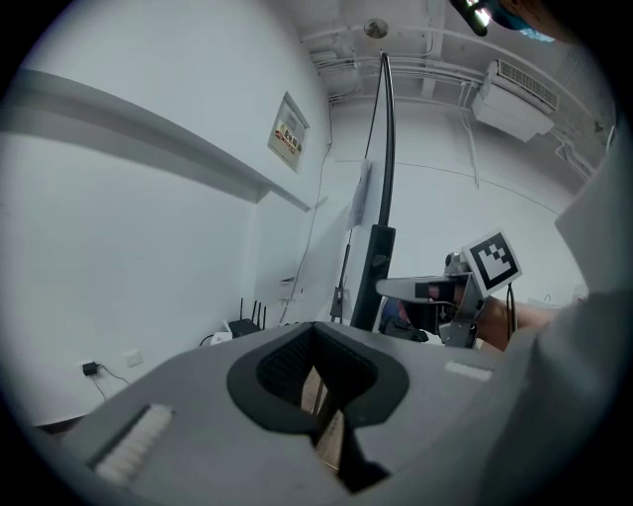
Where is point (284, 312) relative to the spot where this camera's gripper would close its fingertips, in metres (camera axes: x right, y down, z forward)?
(-0.331, 0.608, 1.390)

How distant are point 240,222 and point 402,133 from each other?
1.981 meters

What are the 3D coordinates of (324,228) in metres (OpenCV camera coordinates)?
(0.113, -0.247, 1.653)

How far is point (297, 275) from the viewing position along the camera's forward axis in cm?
168.5

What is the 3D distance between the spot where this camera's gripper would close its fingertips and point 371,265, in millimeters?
169

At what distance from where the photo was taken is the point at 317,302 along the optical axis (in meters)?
1.678

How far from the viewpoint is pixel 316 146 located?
143.0 centimetres

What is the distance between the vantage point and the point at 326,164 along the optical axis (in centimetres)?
164.8

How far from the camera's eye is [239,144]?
0.635 m

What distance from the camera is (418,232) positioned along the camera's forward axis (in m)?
1.332

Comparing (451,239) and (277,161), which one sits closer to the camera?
(277,161)

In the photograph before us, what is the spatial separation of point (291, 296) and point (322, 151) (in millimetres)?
1711

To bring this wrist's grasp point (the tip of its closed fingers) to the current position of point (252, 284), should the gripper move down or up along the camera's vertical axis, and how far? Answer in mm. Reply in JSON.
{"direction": "down", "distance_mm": 198}

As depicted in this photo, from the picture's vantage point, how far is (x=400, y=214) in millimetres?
1397

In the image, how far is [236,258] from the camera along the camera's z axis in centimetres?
97.2

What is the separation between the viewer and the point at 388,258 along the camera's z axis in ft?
0.794

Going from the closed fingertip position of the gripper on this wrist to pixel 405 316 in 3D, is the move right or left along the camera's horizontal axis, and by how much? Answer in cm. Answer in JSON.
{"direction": "right", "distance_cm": 14.5}

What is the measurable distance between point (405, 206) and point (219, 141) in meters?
1.617

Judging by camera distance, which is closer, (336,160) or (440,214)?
(440,214)

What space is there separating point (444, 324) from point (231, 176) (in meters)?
1.107

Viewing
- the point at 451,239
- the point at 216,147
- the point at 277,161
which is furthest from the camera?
the point at 451,239

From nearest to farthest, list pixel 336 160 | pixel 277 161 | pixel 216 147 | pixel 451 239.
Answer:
pixel 216 147, pixel 277 161, pixel 451 239, pixel 336 160

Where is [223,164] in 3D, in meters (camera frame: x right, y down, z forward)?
(-0.531, -0.501, 0.714)

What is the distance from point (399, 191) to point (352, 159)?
2.114ft

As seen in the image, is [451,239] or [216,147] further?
[451,239]

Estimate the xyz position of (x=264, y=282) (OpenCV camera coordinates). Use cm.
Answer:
(-41.2, 25.9, 117.7)

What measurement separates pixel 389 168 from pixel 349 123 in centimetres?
198.1
